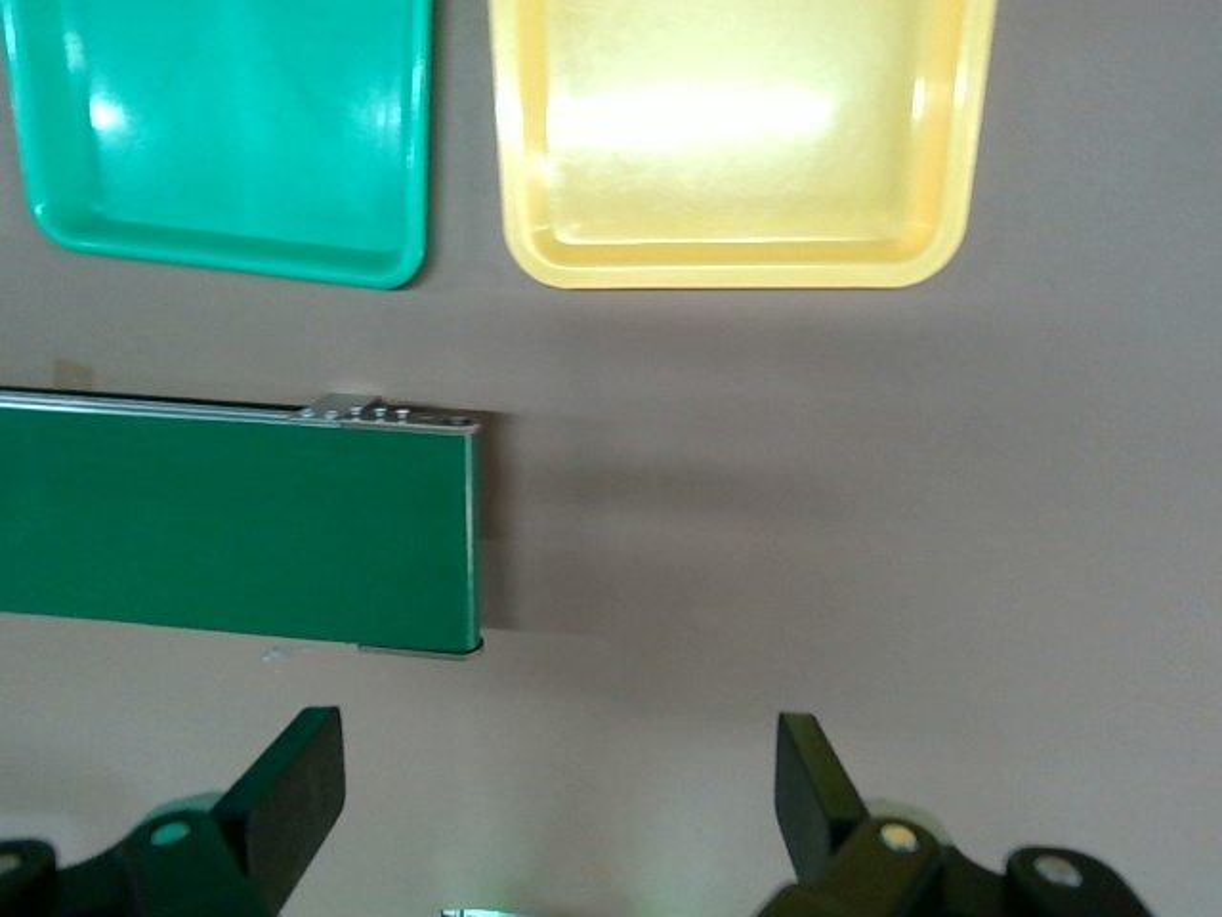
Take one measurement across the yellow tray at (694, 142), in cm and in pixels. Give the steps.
Physical size ≈ 26.5 cm
Edge pixels: (499, 144), (976, 144)
Apparent size = 976 - 499 = 477 px
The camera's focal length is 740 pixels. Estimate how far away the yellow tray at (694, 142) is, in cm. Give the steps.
Distance from the camera = focal length × physical size / apparent size = 740 × 26.5 / 477 = 41.1 cm
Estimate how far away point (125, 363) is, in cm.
51.5
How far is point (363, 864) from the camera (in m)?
0.651
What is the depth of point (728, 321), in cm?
47.1
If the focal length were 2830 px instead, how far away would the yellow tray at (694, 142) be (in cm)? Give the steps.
Distance from the camera = focal length × physical size / apparent size = 2830 × 26.5 / 477 = 157.2 cm
